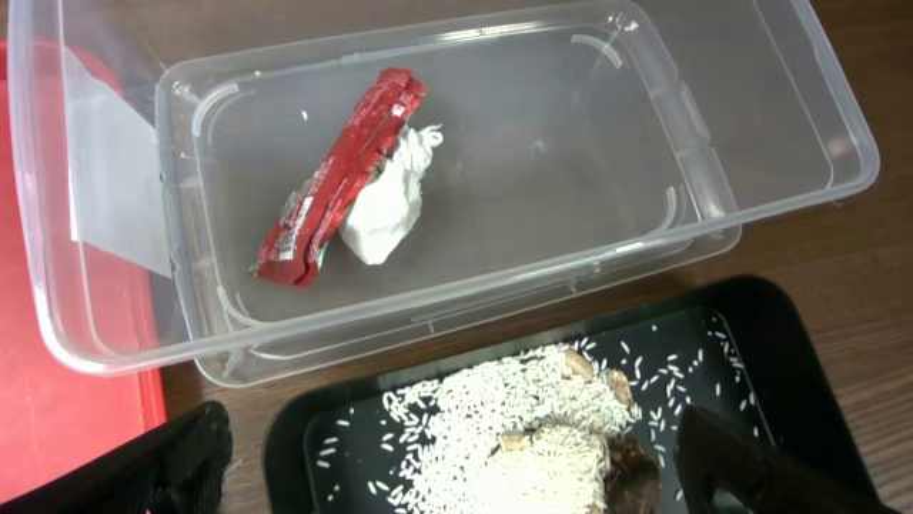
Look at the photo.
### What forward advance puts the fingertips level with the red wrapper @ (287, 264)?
119 millimetres

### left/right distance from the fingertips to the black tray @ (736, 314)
Right by 161 millimetres

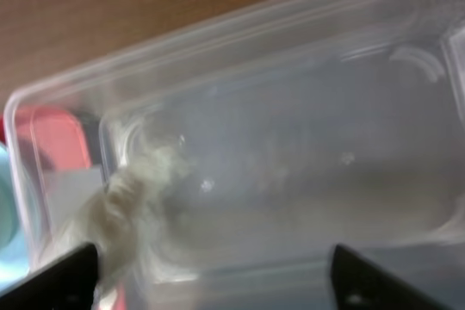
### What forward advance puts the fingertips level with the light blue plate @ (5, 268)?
145 millimetres

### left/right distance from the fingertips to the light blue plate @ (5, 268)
Left by 224 millimetres

